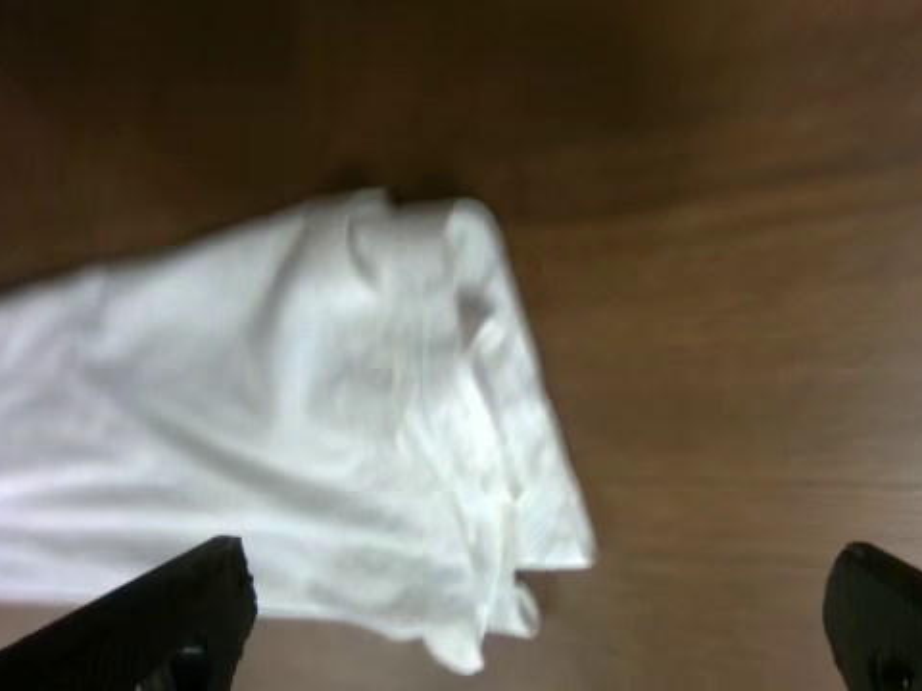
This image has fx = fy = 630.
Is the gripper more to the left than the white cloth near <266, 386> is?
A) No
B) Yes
A
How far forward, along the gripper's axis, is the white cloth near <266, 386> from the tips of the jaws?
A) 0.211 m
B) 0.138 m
B
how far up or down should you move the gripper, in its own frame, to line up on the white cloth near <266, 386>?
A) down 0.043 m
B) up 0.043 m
A
